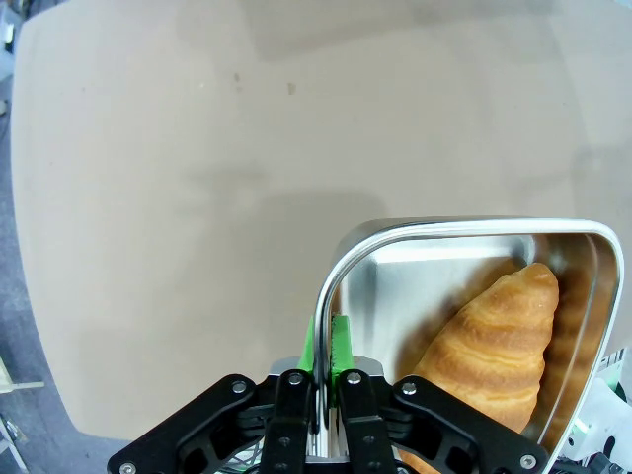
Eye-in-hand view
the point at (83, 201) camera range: 34.8 centimeters
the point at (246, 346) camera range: 38.3 centimeters
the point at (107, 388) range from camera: 38.3 centimeters
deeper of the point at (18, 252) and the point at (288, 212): The point at (18, 252)
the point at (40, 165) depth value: 33.7 centimeters
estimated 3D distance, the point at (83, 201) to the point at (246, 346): 25.1 centimeters
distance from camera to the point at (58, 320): 36.7 centimeters
